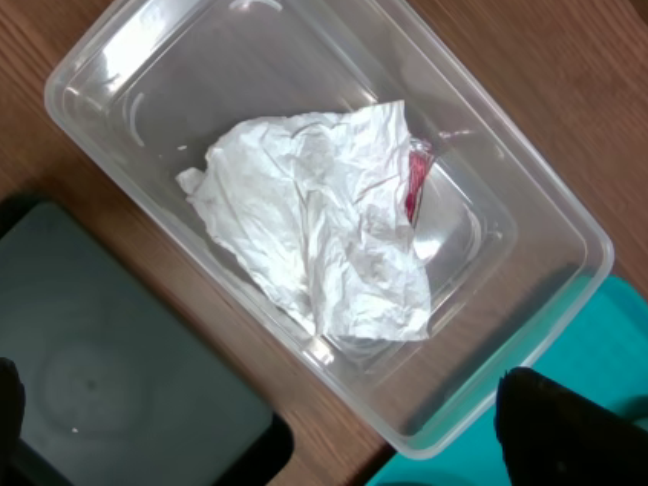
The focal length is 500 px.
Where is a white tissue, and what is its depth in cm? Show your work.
Location: (299, 192)
Edges: (220, 244), (408, 220)
Span in pixels = sqrt((408 - 220)**2 + (244 - 220)**2) = 190 px
Real span ~ 13.3 cm
Depth = focal length * real span / span in pixels = 500 * 13.3 / 190 = 35.0 cm
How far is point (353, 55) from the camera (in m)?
0.382
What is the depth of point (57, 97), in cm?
32.6
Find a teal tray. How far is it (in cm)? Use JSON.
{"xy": [616, 357], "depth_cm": 43.0}
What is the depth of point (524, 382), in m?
0.088
